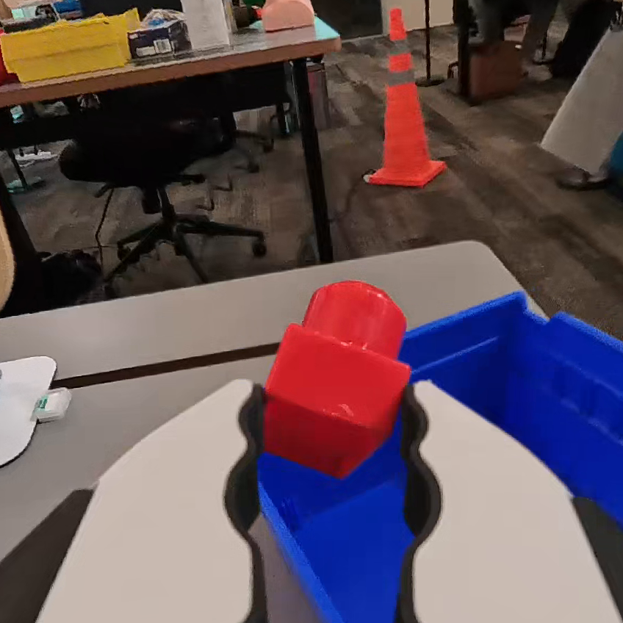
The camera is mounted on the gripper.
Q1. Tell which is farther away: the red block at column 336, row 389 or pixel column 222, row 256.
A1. Pixel column 222, row 256 is further.

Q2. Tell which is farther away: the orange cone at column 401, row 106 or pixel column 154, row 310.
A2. The orange cone at column 401, row 106 is further.

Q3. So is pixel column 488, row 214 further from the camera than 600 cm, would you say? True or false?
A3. false

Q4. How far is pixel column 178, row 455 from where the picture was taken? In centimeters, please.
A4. Around 10.1 cm.

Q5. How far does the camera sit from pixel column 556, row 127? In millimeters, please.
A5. It's 2429 mm away.

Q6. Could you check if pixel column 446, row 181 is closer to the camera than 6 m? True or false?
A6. true

